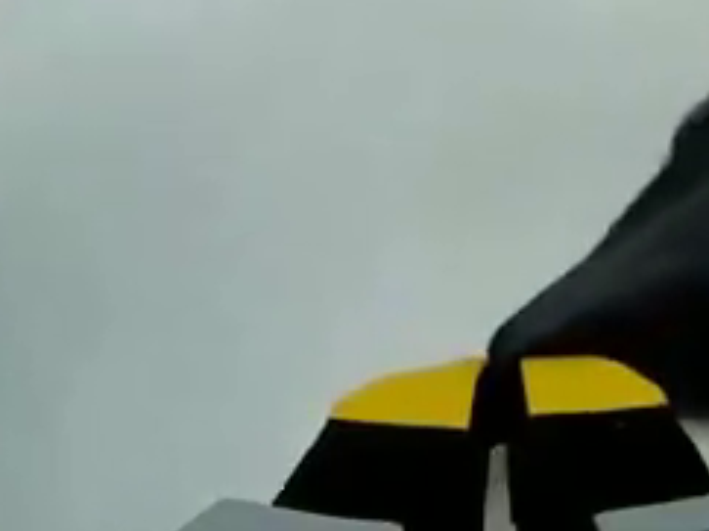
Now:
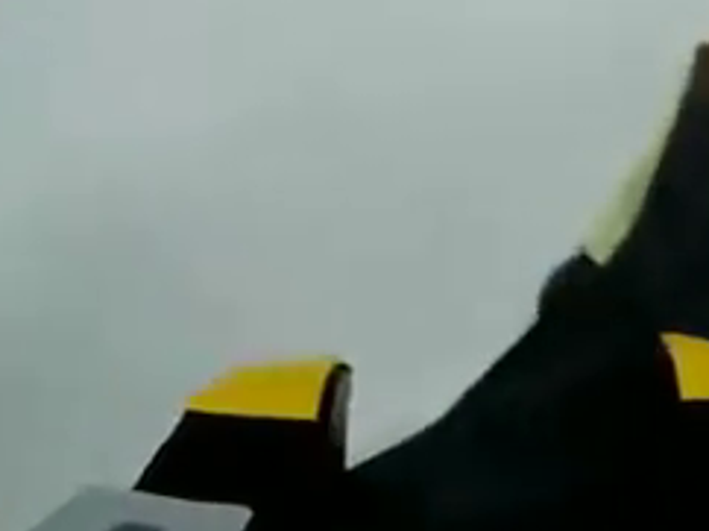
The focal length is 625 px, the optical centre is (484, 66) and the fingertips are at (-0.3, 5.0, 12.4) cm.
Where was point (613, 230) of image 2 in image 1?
out of view
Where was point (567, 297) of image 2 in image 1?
[708, 138]
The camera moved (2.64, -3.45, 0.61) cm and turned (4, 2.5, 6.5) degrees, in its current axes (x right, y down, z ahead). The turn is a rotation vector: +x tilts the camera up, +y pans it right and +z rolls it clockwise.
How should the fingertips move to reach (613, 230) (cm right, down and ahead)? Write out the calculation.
Match in image 1: out of view, so can't triangulate
Estimated depth ≈ 16.7 cm
Right of the camera ≈ 3.6 cm
Down from the camera ≈ 4.6 cm
From the fingertips = (right, down, depth) − fingertips = (3.6, 4.6, 16.7) − (-0.3, 5.0, 12.4) = (3.9, -0.4, 4.3) cm
Between the fingers? no
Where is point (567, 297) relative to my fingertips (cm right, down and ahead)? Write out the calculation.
Match in image 1: (708, 138)
Lens distortion: too large to triangulate
Estimated depth ≈ 15.5 cm
Right of the camera ≈ 2.2 cm
Down from the camera ≈ 6.1 cm
From the fingertips = (right, down, depth) − fingertips = (2.2, 6.1, 15.5) − (-0.3, 5.0, 12.4) = (2.5, 1.1, 3.1) cm
Between the fingers? no
